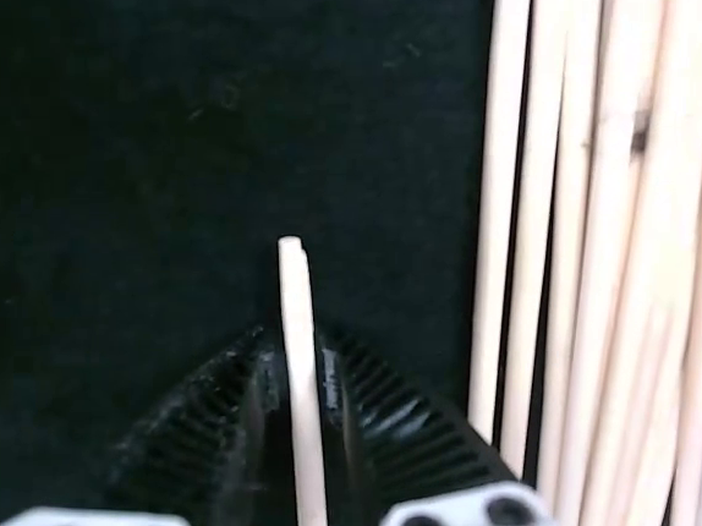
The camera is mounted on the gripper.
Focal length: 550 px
(1) Give the depth of the spot at (x=475, y=3) relative to the camera.
A: 9.6 cm B: 2.1 cm C: 4.5 cm
Solution: A
(2) How far apart are the spot at (x=476, y=514) and the spot at (x=509, y=168) in real space, point to point?
A: 6.2 cm B: 3.5 cm
Solution: A
(3) Say the depth of the spot at (x=629, y=303).
A: 8.5 cm B: 12.3 cm C: 26.1 cm D: 17.9 cm
Solution: B
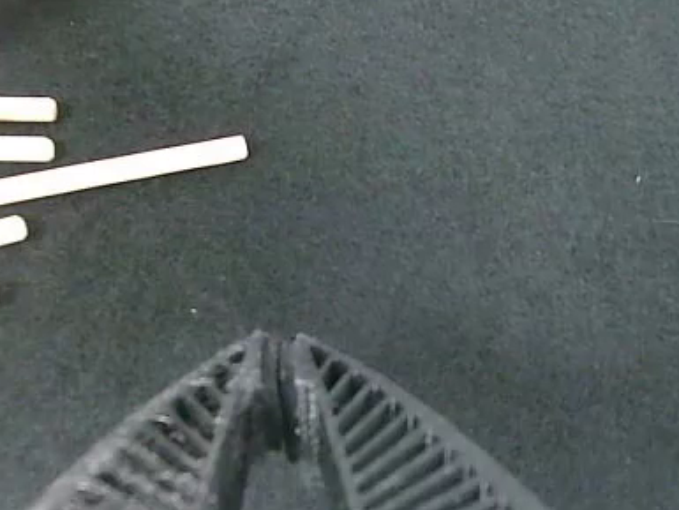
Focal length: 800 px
(4) Give the depth of the spot at (x=408, y=334) relative to the camera.
A: 18.0 cm B: 35.5 cm
Solution: A
(5) How far apart are the spot at (x=420, y=226) and the spot at (x=408, y=165) in real space, point to point? (Unit: centimetres)
Solution: 1.6 cm
(6) Say the depth of the spot at (x=73, y=101).
A: 37.5 cm B: 19.2 cm C: 73.2 cm D: 9.8 cm
Solution: B
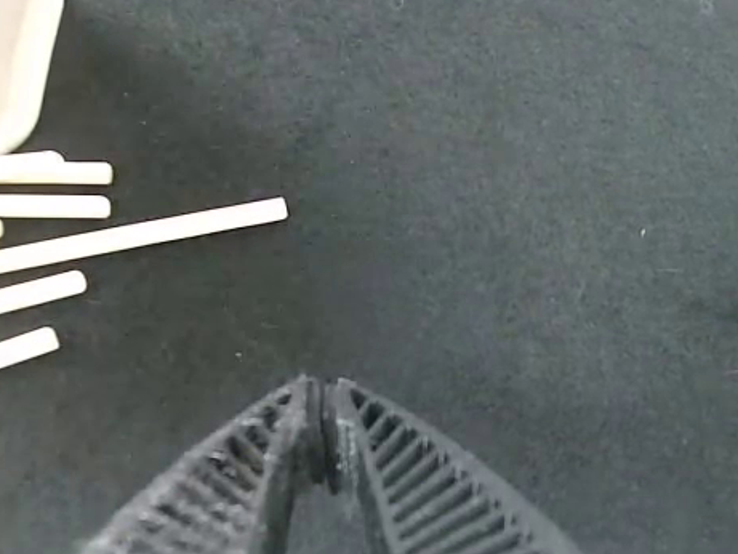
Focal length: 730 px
(7) Give the depth of the spot at (x=125, y=532) relative to the camera.
A: 9.3 cm B: 4.3 cm
Solution: A
(8) How far apart are the spot at (x=61, y=84) and the spot at (x=556, y=167) in real space, point to point?
A: 13.7 cm B: 25.2 cm
Solution: A
(9) Say the depth of the spot at (x=737, y=44).
A: 2.2 cm B: 23.0 cm C: 4.9 cm D: 10.6 cm
Solution: B
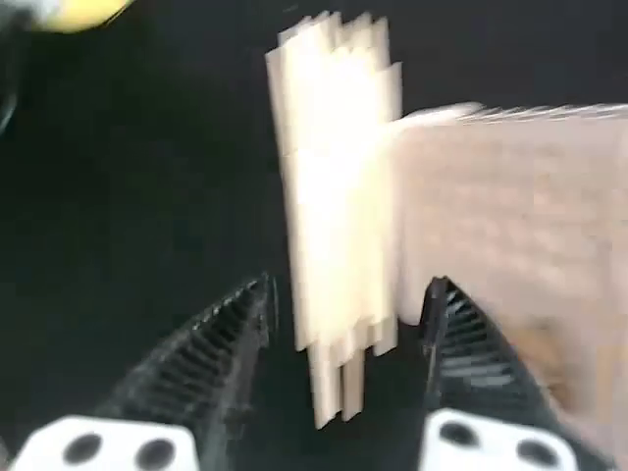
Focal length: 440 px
(10) Give the depth of the spot at (x=484, y=91) relative to the camera.
A: 29.3 cm B: 6.4 cm C: 13.7 cm D: 3.0 cm
Solution: A
(11) How far apart are the spot at (x=480, y=29) and the spot at (x=342, y=201) in real space, point to point?
A: 101.0 cm B: 13.9 cm C: 26.9 cm D: 52.1 cm
Solution: B
(12) Say the depth of the spot at (x=481, y=353).
A: 9.6 cm B: 5.3 cm C: 32.2 cm D: 17.6 cm
Solution: A
